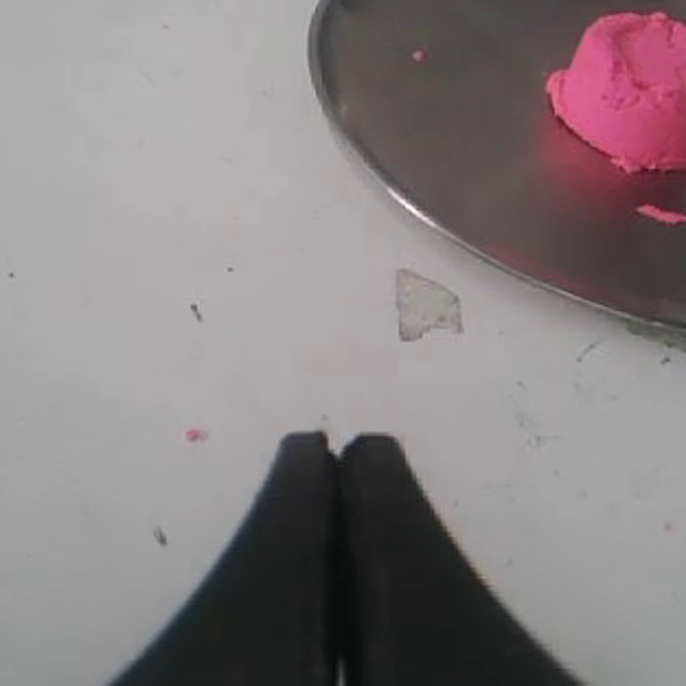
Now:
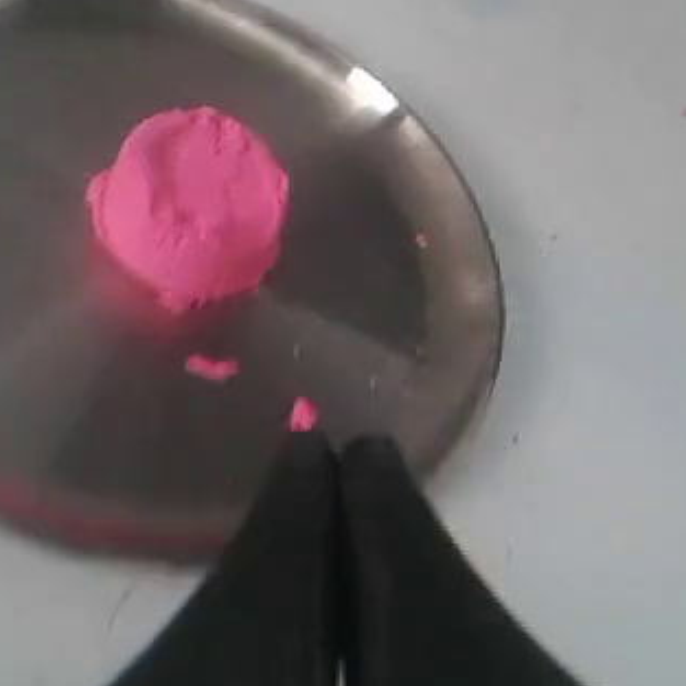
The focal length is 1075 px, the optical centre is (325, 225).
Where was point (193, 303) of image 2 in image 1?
[644, 168]
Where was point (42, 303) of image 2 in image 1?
[513, 147]
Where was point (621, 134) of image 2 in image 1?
out of view
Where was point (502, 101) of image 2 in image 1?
out of view
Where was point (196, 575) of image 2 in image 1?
[656, 345]
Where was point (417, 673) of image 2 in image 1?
on the gripper
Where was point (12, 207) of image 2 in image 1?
[486, 83]
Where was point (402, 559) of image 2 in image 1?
on the gripper
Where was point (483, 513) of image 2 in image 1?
out of view
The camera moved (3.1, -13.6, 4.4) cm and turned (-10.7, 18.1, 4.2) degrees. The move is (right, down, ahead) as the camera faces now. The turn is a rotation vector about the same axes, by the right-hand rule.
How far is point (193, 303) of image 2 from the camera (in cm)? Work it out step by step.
Same point in image 1: (644, 168)
Lens distortion: small
With the camera's turn undone = (644, 168) rotated by (10.7, -18.1, -4.2) degrees = (286, -43)
Parallax in y = -43 - 303 = -346 px
Pixels from centre = -43 - 225 = -268 px
Depth = (focal length * move down - pixels from centre * move ahead) / parallax = (1075 * (-13.6) - (-268) * 4.4) / (-346) = (-14620 - (-1179.2)) / (-346) = -13440.8 / (-346) = 38.8 cm
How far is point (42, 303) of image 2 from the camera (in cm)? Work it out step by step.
Same point in image 1: (513, 147)
Lens distortion: small
With the camera's turn undone = (513, 147) rotated by (10.7, -18.1, -4.2) degrees = (156, -62)
Parallax in y = -62 - 303 = -365 px
Pixels from centre = -62 - 225 = -287 px
Depth = (focal length * move down - pixels from centre * move ahead) / parallax = (1075 * (-13.6) - (-287) * 4.4) / (-365) = (-14620 - (-1262.8)) / (-365) = -13357.2 / (-365) = 36.6 cm
